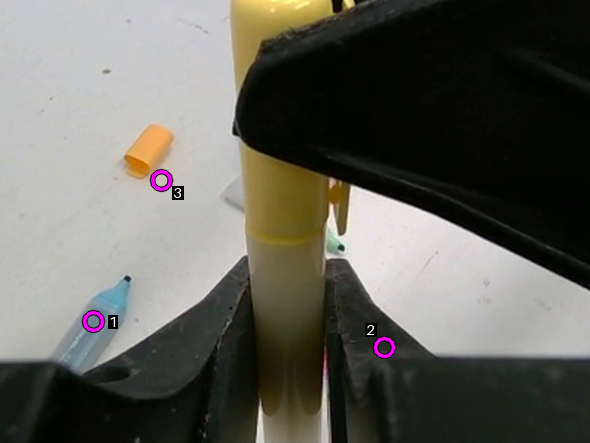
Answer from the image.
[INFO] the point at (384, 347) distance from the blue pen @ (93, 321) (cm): 32.2
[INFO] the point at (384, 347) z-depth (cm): 8.8
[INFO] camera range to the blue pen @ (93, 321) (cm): 37.4
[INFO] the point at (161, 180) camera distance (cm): 45.9
